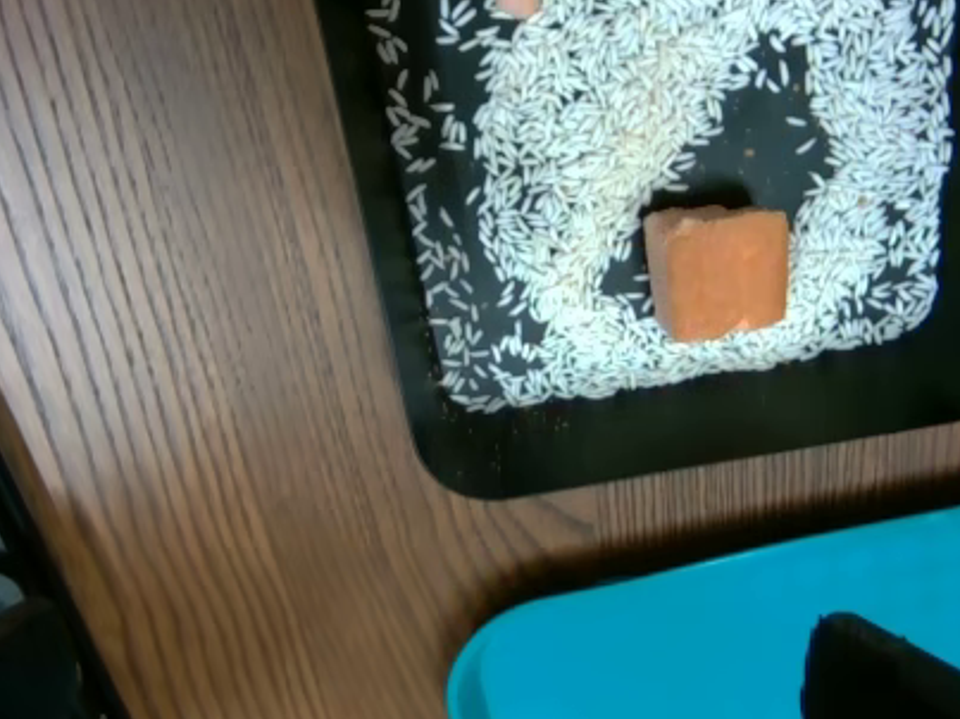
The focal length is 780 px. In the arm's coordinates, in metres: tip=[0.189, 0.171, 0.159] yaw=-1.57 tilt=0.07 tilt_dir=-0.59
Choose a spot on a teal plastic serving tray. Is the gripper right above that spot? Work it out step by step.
Teal plastic serving tray: pixel (625, 684)
Going straight down, the gripper lands at: (418, 275)
Offset right in the picture: about 0.086 m
Offset up in the picture: about -0.178 m
Picture right, in the arm's axes = (cos(yaw), sin(yaw)) = (cos(-1.57), sin(-1.57)) = (0.001, -1.000)
Picture up, in the arm's axes = (-sin(yaw), cos(yaw)) = (1.000, 0.001)
Move = offset right * picture right + offset up * picture up = 0.086 * (0.001, -1.000) + (-0.178) * (1.000, 0.001) = (-0.178, -0.086) m
Target = tip + move = (0.189, 0.171) + (-0.178, -0.086) = (0.011, 0.085) m
Length of the move = sqrt((-0.178)^2 + (-0.086)^2) = 0.198 m
Lined up (within 0.02 m)? 0.198 >= 0.02, so no
